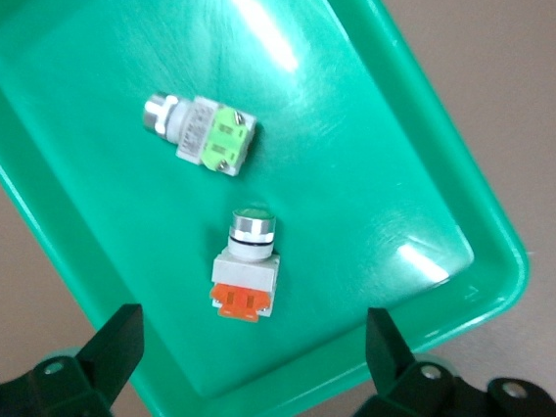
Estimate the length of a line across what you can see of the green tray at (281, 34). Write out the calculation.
Real size: about 24.7 cm
Edges: (44, 248), (401, 40)
Size in pixels = sqrt((401 - 44)^2 + (248 - 40)^2) = 413 px
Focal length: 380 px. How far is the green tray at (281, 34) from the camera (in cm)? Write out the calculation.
Distance = focal length * real size / size in pixels = 380 * 24.7 / 413 = 22.7 cm
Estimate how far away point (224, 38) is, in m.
0.235
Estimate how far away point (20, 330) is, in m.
0.276
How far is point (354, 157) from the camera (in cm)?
23.6
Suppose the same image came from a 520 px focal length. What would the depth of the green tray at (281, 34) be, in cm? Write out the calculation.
Distance = focal length * real size / size in pixels = 520 * 24.7 / 413 = 31.1 cm
